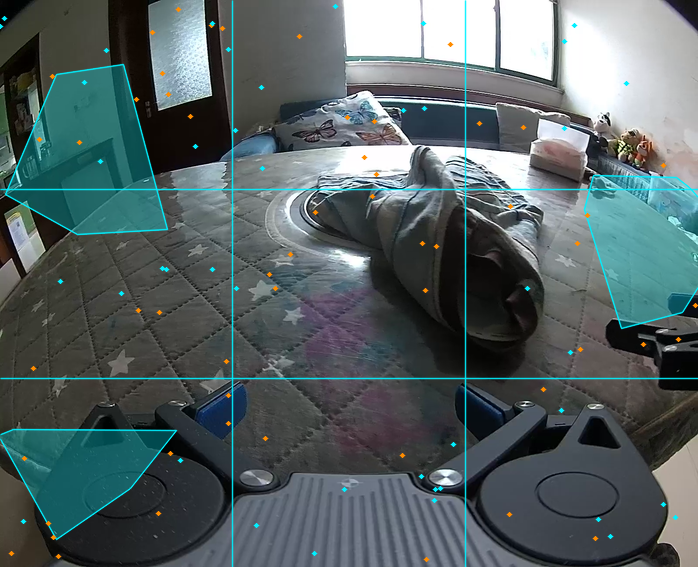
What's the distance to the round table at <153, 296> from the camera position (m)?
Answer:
around 0.257 meters
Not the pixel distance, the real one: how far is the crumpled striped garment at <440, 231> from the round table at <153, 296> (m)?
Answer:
around 0.250 meters
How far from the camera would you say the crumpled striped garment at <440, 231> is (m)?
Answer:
around 0.212 meters
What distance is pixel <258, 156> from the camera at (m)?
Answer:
around 0.646 meters
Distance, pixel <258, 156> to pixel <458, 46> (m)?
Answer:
around 2.656 meters
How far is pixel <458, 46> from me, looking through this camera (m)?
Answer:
around 2.044 meters
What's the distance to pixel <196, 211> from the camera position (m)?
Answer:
around 0.409 meters
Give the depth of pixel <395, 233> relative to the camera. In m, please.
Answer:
around 0.247 meters
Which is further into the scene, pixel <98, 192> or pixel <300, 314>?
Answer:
pixel <98, 192>
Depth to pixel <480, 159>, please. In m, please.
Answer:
around 0.588 meters
